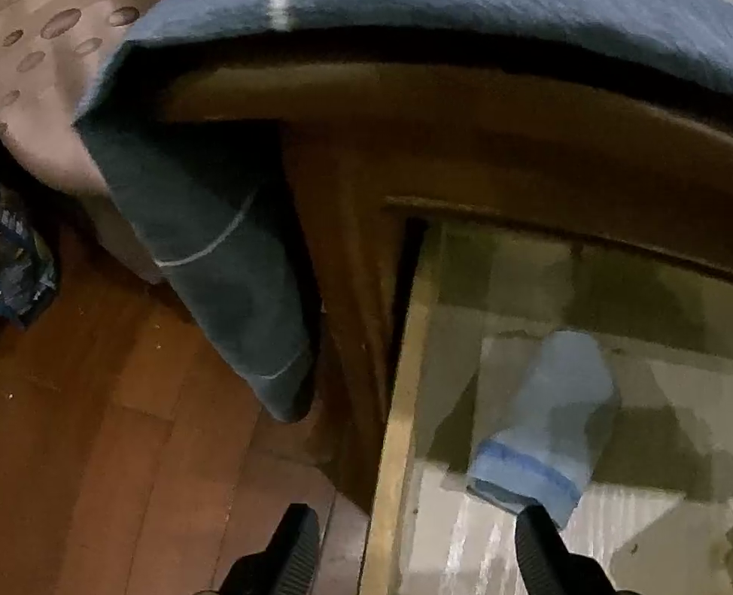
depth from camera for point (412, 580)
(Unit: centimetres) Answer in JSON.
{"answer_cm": 20.1}
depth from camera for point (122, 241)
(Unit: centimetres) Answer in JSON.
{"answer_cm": 55.8}
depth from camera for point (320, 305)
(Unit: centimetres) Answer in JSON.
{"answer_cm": 26.2}
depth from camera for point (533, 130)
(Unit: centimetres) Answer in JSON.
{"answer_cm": 8.1}
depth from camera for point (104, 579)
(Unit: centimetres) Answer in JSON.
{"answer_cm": 42.2}
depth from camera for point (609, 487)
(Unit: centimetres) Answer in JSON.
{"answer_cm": 21.6}
